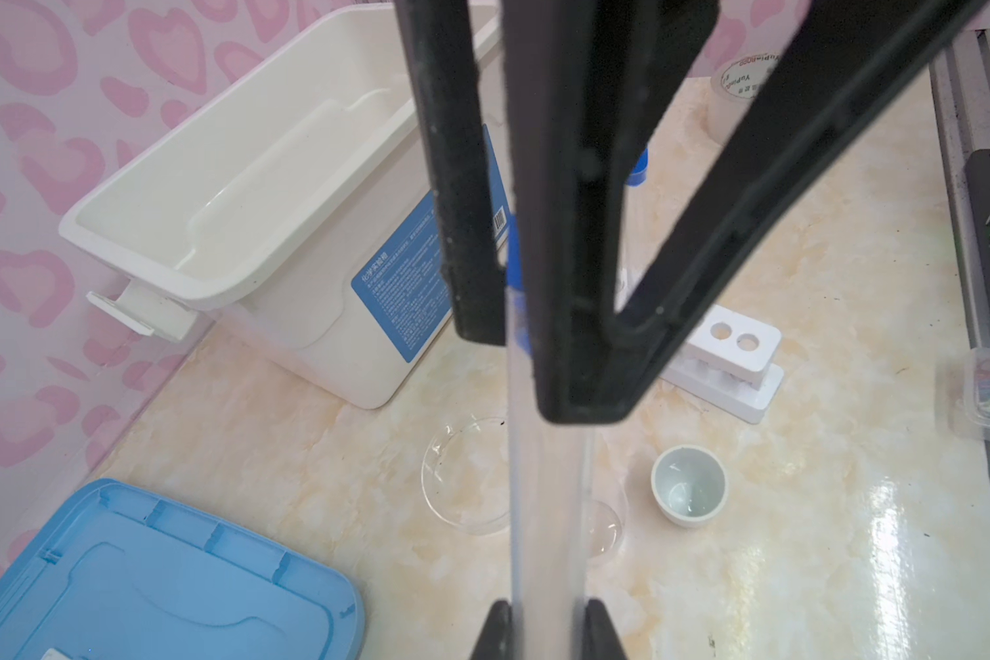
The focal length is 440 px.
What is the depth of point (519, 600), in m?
0.082
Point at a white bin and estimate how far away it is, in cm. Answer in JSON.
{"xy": [248, 219], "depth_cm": 42.4}
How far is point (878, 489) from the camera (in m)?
0.274
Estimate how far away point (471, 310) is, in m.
0.083
